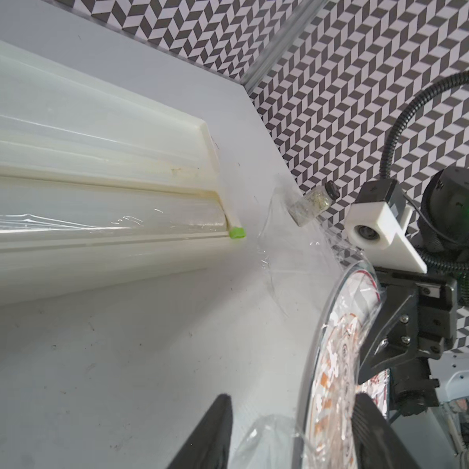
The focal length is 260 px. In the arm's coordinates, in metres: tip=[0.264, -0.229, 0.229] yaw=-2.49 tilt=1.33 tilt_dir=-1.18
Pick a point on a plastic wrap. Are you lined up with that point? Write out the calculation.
Plastic wrap: pixel (287, 260)
Spot straight below the gripper: (70, 447)
Error right in the image: about 0.263 m
Error up in the image: about 0.311 m
Image right, in the arm's axes = (cos(yaw), sin(yaw)) = (cos(-2.49), sin(-2.49)) = (-0.795, -0.606)
Image up, in the arm's axes = (-sin(yaw), cos(yaw)) = (0.606, -0.795)
Move = error right * image right + error up * image up = 0.263 * (-0.795, -0.606) + 0.311 * (0.606, -0.795) = (-0.021, -0.407) m
New position = tip + move = (0.264, -0.229) + (-0.021, -0.407) = (0.243, -0.636) m
Distance to move = sqrt((-0.021)^2 + (-0.407)^2) = 0.408 m
Lined up (within 0.02 m)? 0.408 >= 0.02, so no
